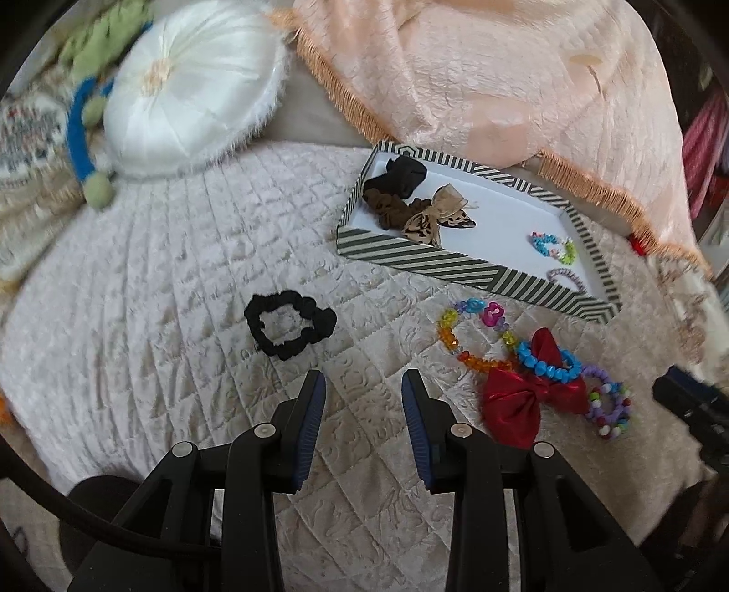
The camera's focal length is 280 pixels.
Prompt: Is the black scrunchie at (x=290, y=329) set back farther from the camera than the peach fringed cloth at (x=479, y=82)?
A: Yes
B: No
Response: B: No

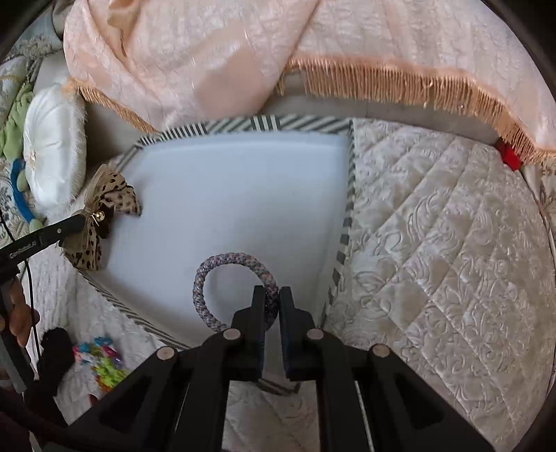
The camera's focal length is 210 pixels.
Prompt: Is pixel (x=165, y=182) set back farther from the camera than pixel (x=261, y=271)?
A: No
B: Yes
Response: B: Yes

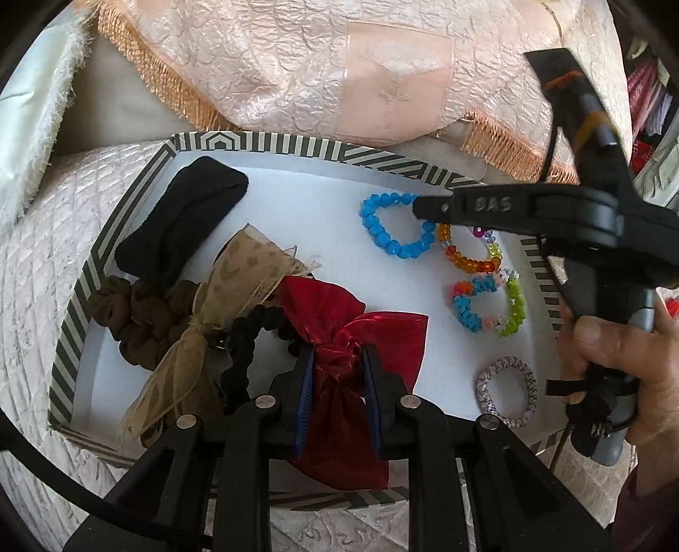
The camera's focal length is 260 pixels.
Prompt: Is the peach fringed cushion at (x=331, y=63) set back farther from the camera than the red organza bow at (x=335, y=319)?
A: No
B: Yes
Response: B: Yes

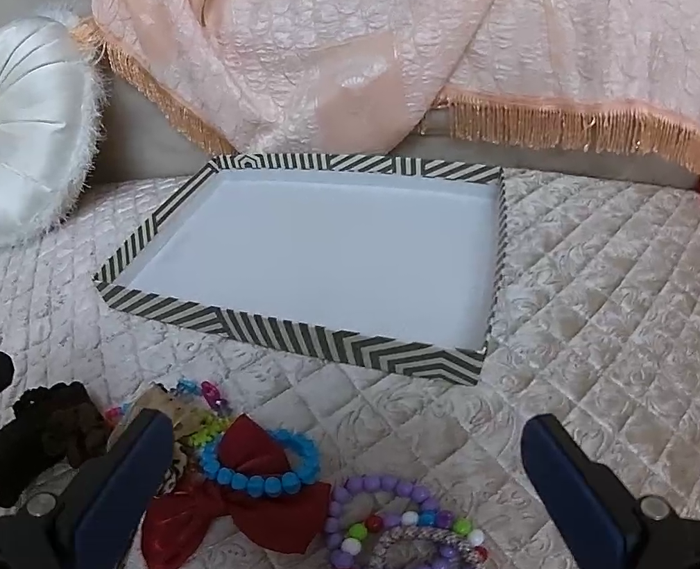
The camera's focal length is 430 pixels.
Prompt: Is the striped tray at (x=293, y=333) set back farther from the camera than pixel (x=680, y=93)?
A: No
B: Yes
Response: A: No

